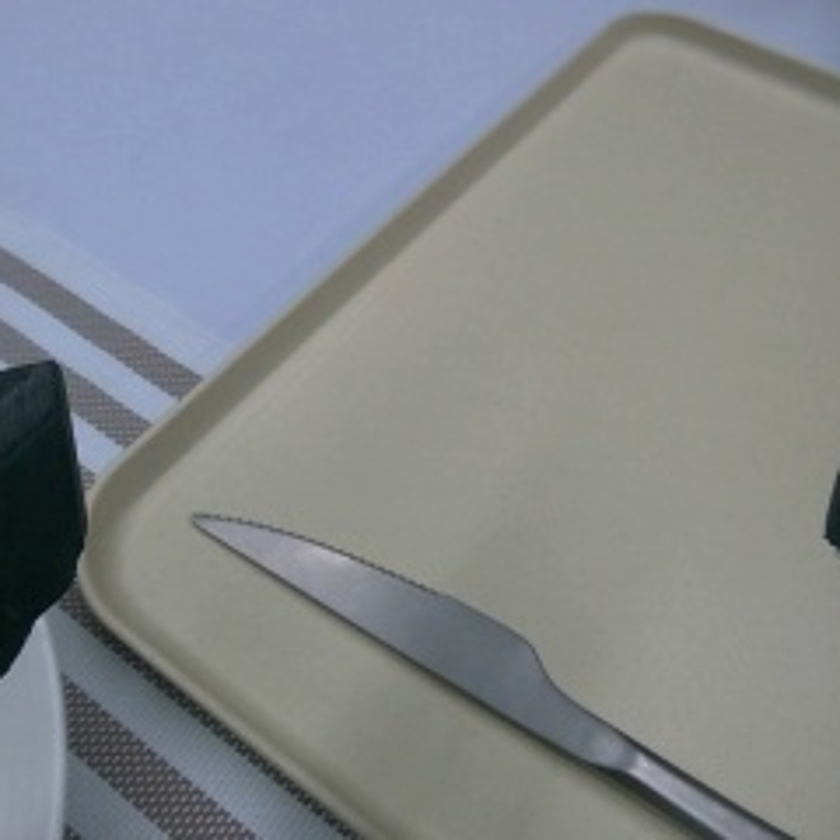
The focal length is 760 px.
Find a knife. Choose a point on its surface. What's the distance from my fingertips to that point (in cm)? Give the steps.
Where the fingertips would meet: at (470, 434), depth ≈ 11.2 cm
Knife: at (484, 659), depth ≈ 19.7 cm
Ahead = object depth − fingertip depth = 19.7 − 11.2 = 8.5 cm
Right of the fingertips ≈ 1.1 cm
Down from the fingertips ≈ 6.0 cm
Distance = √(ahead² + right² + down²) = √(8.5² + 1.1² + 6.0²) = 10.5 cm
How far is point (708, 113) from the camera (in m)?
0.352
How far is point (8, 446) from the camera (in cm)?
7.3
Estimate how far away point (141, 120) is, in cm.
32.0
